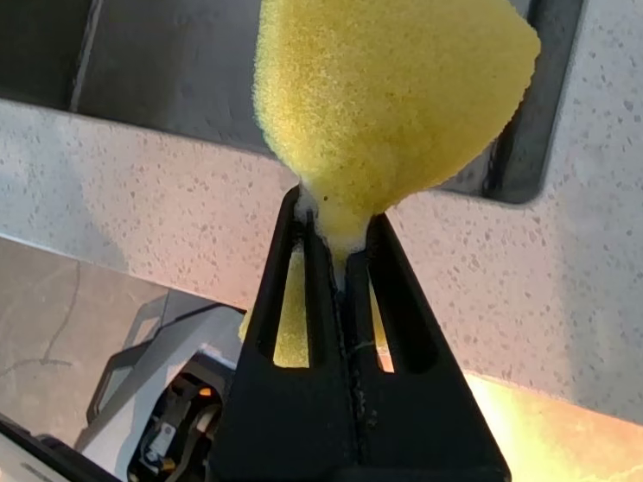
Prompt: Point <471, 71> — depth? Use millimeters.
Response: I'd say 111 mm.

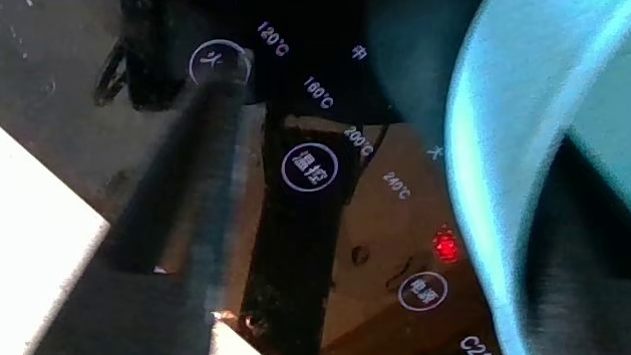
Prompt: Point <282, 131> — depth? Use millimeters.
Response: I'd say 143 mm.

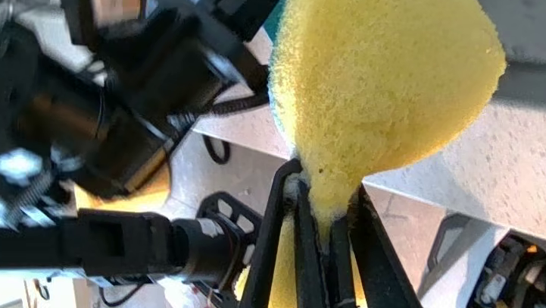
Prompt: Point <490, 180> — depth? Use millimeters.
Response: I'd say 417 mm.

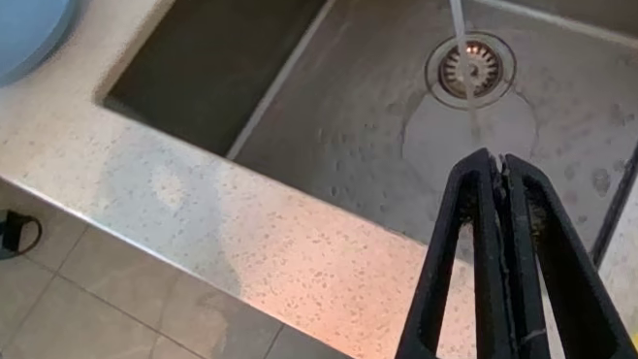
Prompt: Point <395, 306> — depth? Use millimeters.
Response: I'd say 481 mm.

